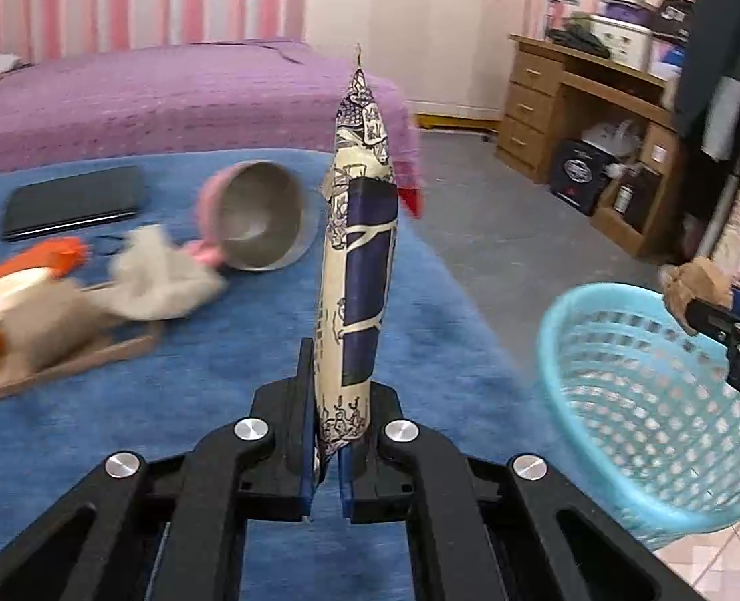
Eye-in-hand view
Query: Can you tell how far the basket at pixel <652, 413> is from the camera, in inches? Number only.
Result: 14.3
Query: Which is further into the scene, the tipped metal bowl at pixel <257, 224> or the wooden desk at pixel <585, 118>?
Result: wooden desk
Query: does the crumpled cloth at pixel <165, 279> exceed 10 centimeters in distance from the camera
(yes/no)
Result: yes
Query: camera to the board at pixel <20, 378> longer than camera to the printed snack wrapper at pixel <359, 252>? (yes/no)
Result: yes
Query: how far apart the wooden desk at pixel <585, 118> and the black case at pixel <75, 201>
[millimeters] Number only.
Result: 2192
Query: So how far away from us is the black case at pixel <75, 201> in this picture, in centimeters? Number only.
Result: 30.6
